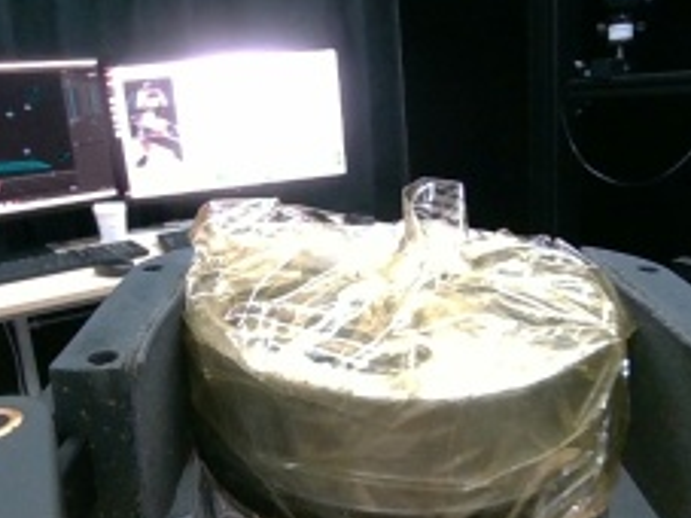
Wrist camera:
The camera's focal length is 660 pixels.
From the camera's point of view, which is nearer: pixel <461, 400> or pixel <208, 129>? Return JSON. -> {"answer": "pixel <461, 400>"}
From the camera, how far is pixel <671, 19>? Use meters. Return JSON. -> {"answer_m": 1.24}
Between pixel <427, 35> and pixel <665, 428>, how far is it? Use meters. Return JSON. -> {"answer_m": 1.59}
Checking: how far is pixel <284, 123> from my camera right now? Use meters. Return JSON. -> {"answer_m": 2.02}
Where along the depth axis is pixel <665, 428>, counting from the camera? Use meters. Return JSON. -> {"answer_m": 0.08}
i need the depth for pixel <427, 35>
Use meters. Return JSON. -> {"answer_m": 1.57}
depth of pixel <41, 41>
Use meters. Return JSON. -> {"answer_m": 1.92}
